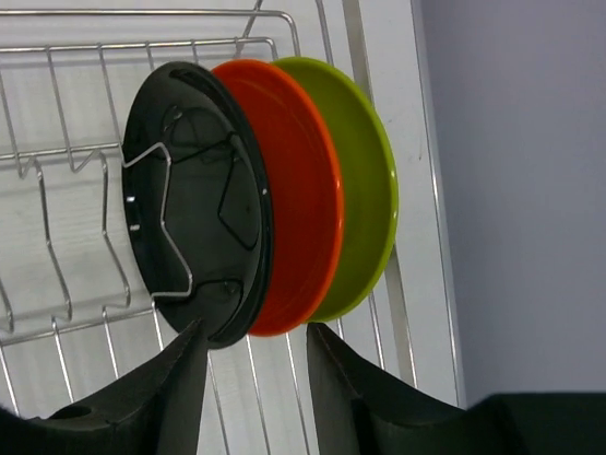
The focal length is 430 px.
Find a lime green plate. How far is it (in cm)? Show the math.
Pixel: (360, 209)
Opposite edges: (327, 64), (360, 302)
Apparent size = sqrt((360 - 327)^2 + (302 - 64)^2) = 240 px
Physical size ≈ 12.0 cm
Distance from the camera = focal length * physical size / apparent size = 430 * 12.0 / 240 = 21.5 cm
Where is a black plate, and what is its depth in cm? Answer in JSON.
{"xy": [197, 246], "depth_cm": 23.5}
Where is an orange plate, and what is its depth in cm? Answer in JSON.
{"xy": [300, 241], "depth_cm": 21.6}
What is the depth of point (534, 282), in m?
0.364
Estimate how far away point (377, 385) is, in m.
0.089
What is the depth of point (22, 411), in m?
0.276
